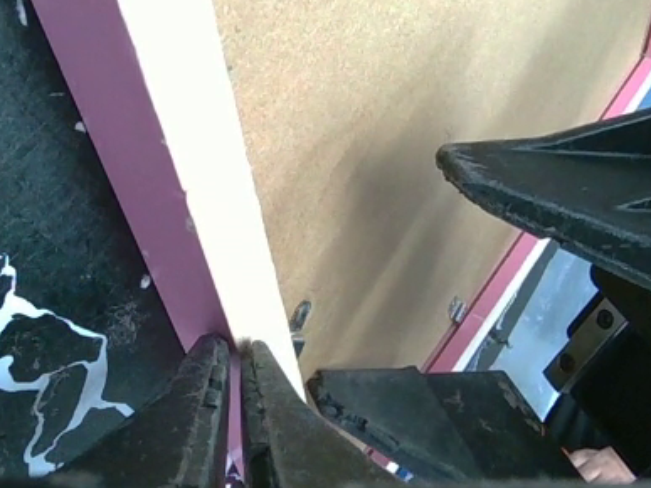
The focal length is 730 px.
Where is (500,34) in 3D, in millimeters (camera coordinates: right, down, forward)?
(51, -62, 223)

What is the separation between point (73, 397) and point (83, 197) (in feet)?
0.139

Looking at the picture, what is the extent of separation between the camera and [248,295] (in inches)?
5.43

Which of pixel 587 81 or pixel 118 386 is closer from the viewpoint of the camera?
pixel 118 386

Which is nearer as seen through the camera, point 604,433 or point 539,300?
point 604,433

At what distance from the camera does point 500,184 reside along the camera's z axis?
157 mm

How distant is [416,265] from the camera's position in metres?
0.241

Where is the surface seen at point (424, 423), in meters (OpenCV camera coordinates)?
(0.028, 0.051, 0.209)

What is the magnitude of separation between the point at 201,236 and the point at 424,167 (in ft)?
0.366

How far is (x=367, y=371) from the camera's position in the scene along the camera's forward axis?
8.48 inches

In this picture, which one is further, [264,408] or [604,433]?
[604,433]

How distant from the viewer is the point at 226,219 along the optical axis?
122 mm

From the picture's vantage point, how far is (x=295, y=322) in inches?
7.22

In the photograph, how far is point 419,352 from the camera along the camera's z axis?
28.4cm

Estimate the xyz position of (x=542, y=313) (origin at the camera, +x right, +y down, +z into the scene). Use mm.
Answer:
(152, 50, 534)

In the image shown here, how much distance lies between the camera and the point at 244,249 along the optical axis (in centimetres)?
13.0

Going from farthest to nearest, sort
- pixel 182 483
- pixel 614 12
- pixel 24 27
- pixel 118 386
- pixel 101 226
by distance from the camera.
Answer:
1. pixel 614 12
2. pixel 118 386
3. pixel 101 226
4. pixel 24 27
5. pixel 182 483

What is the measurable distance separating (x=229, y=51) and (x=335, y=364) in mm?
118

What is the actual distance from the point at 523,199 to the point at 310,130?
4.6 centimetres

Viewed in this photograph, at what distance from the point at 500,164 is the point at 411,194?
5.3 centimetres

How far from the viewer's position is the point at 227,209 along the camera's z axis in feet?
0.398

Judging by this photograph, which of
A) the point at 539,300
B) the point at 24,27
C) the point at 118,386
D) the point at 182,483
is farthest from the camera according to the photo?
the point at 539,300

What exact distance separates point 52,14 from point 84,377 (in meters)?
0.072
